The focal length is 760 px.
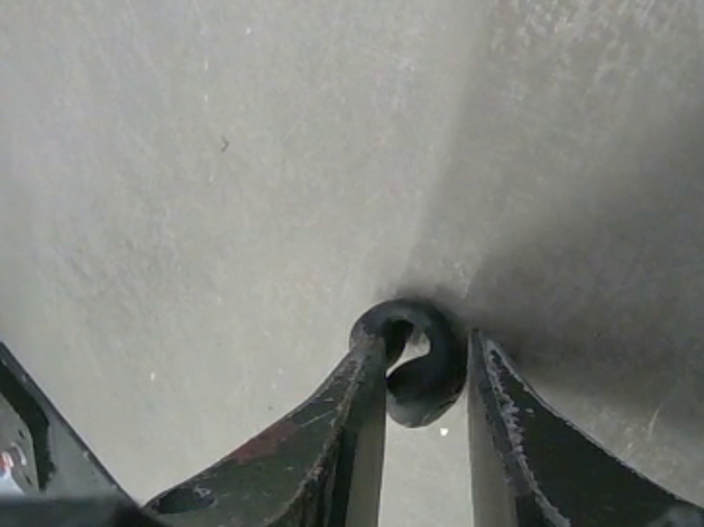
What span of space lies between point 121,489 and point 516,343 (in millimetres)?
271

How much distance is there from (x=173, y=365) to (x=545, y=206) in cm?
17.0

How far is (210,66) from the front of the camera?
18.2 centimetres

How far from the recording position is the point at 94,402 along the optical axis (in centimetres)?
33.7

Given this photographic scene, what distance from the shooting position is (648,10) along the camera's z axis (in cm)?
10.0

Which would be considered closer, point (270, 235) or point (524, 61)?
point (524, 61)

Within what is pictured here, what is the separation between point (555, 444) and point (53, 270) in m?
0.263

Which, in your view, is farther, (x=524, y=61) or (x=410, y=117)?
(x=410, y=117)

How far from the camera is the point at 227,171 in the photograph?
0.194 m

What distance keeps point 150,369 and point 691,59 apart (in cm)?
22.5

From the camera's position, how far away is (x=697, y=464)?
0.401ft

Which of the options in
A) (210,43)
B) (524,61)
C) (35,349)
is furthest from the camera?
(35,349)

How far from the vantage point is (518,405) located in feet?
0.339

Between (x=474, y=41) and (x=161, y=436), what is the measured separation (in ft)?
0.723

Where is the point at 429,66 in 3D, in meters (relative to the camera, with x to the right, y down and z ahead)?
(0.014, -0.035, 0.133)

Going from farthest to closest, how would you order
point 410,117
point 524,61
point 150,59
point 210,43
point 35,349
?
1. point 35,349
2. point 150,59
3. point 210,43
4. point 410,117
5. point 524,61

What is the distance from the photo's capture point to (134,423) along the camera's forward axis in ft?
1.025

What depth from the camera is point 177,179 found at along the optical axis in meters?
0.213

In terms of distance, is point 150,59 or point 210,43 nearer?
point 210,43

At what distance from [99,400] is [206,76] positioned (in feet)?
0.634

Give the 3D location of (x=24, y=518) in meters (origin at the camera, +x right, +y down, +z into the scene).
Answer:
(-0.014, 0.011, 0.036)

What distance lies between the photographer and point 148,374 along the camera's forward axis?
283 millimetres

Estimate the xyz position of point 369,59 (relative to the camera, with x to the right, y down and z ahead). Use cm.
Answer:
(0.3, -3.9, 14.3)
